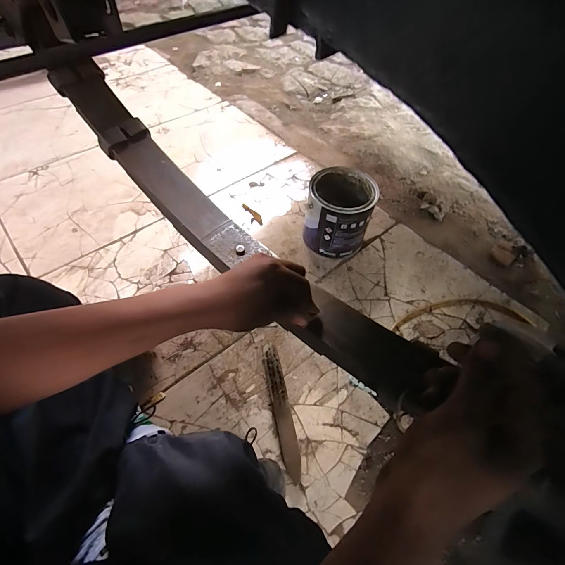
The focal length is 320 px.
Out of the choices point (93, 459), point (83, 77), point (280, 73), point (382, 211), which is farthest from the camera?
point (280, 73)

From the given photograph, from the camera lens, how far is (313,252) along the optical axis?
29.70 inches

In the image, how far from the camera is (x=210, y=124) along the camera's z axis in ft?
3.394

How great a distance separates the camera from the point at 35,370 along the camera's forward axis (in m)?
0.273

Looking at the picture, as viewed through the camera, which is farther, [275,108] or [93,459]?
[275,108]

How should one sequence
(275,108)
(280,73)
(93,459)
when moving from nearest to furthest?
(93,459)
(275,108)
(280,73)

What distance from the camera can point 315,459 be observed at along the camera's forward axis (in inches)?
20.82

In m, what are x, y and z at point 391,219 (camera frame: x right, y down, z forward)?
(0.280, -0.163, 0.825)

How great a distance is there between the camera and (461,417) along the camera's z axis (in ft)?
0.624

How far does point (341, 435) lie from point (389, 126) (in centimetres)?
96.9

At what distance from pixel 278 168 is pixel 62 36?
0.618m

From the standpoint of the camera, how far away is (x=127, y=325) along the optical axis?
0.983ft

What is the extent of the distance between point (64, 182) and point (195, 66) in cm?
70.2

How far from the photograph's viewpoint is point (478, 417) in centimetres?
19.0

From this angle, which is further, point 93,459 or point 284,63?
point 284,63

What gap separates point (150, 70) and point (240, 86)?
349 millimetres

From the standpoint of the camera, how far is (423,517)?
185 mm

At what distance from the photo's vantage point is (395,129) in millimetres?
1062

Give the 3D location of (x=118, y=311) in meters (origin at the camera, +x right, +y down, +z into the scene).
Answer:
(-0.158, 0.028, 0.307)

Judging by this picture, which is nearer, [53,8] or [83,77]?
[53,8]

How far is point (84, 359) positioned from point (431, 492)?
0.287 meters

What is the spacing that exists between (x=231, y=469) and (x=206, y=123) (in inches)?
39.64

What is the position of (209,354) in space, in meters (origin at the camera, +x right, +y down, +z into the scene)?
(-0.142, 0.140, 0.619)
